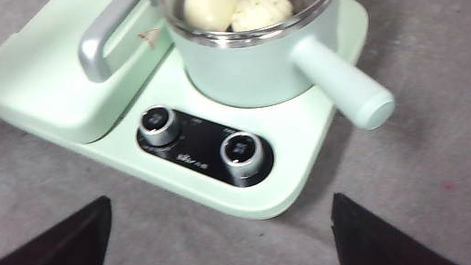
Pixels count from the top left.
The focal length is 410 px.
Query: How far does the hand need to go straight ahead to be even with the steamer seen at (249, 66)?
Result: 8.2 inches.
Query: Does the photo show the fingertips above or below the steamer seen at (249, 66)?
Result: Below.
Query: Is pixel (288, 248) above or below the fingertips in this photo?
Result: Below.
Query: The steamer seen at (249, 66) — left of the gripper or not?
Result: No.
